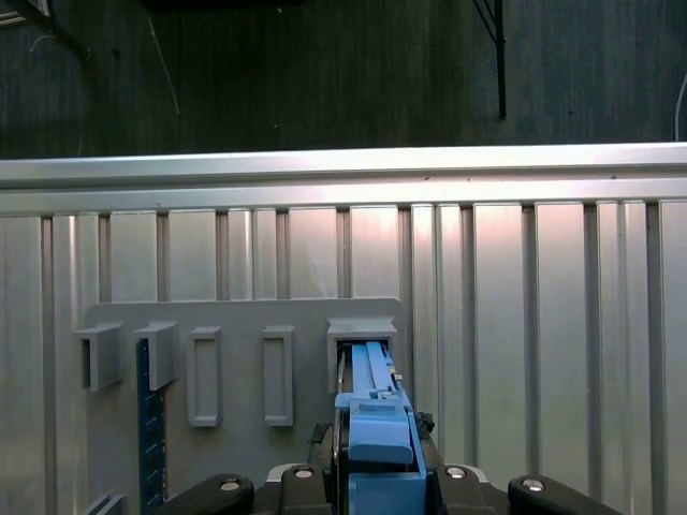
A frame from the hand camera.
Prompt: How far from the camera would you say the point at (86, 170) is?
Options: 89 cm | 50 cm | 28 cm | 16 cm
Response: 28 cm

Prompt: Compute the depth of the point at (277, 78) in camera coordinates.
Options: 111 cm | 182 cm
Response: 111 cm

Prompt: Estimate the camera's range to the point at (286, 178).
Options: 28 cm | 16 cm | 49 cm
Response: 28 cm

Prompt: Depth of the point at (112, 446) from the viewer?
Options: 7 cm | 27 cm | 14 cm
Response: 27 cm

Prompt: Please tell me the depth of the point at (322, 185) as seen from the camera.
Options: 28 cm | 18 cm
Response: 28 cm

